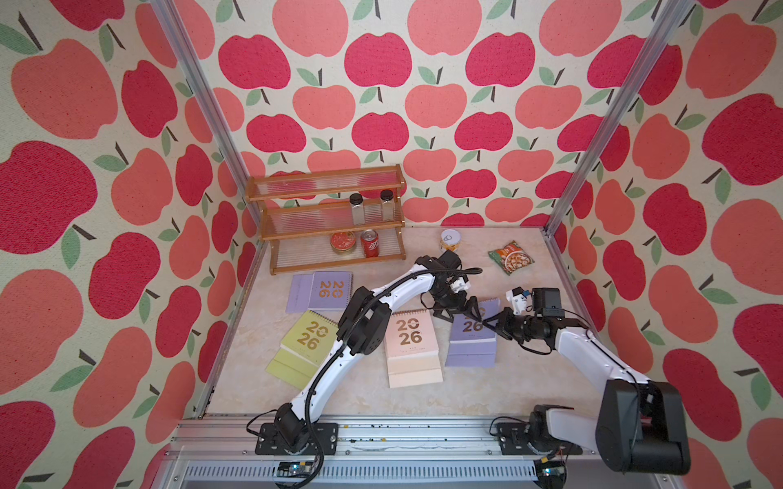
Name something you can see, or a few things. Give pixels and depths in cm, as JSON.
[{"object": "red soda can", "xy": [370, 238], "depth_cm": 104.0}, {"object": "wooden tiered shelf rack", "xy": [323, 218], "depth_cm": 117.9}, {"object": "flat red tin can", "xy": [341, 242], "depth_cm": 111.6}, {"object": "green orange snack packet", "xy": [514, 258], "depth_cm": 109.4}]
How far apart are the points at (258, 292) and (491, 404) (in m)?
0.821
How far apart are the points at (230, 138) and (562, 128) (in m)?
1.063
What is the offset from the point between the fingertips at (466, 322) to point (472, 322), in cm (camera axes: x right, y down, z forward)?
1.1, -0.3, -2.5
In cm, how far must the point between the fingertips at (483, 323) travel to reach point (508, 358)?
13.3
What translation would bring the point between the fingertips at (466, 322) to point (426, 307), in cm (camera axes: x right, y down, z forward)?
-13.3, -6.0, -7.8
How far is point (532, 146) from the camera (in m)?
1.004
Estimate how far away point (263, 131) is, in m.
0.952
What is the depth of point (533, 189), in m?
1.133
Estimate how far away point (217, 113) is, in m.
0.891
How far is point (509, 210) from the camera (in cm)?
120.5
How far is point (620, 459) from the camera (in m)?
0.418
